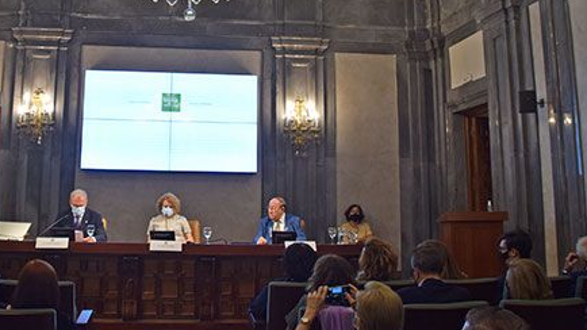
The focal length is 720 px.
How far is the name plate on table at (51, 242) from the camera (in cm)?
591.0
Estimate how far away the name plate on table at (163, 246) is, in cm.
600.4
